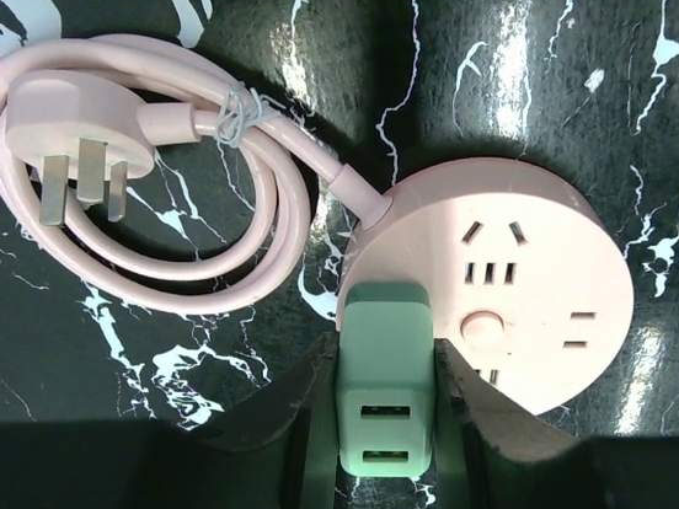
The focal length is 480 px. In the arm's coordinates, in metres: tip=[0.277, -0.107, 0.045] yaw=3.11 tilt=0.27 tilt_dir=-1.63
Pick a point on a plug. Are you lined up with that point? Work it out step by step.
Plug: at (78, 127)
Where the gripper would land: (389, 350)
Gap right in the image ~ -0.082 m
Gap up in the image ~ 0.063 m
Image right, in the arm's axes = (cos(yaw), sin(yaw)) = (cos(3.11), sin(3.11)) = (-1.000, 0.032)
Image up, in the arm's axes = (-sin(yaw), cos(yaw)) = (-0.032, -1.000)
Move = gap right * image right + gap up * image up = -0.082 * (-1.000, 0.032) + 0.063 * (-0.032, -1.000) = (0.080, -0.066) m
Target = tip + move = (0.277, -0.107) + (0.080, -0.066) = (0.357, -0.173) m
Distance to move = sqrt(0.080**2 + (-0.066)**2) = 0.104 m
Lined up (within 0.02 m)? 0.104 >= 0.02, so no
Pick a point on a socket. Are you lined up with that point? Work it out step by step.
Socket: at (523, 274)
Where the gripper would land: (389, 350)
Gap right in the image ~ 0.041 m
Gap up in the image ~ 0.020 m
Image right, in the arm's axes = (cos(yaw), sin(yaw)) = (cos(3.11), sin(3.11)) = (-1.000, 0.032)
Image up, in the arm's axes = (-sin(yaw), cos(yaw)) = (-0.032, -1.000)
Move = gap right * image right + gap up * image up = 0.041 * (-1.000, 0.032) + 0.020 * (-0.032, -1.000) = (-0.042, -0.019) m
Target = tip + move = (0.277, -0.107) + (-0.042, -0.019) = (0.235, -0.126) m
Distance to move = sqrt((-0.042)**2 + (-0.019)**2) = 0.046 m
Lined up (within 0.02 m)? 0.046 >= 0.02, so no
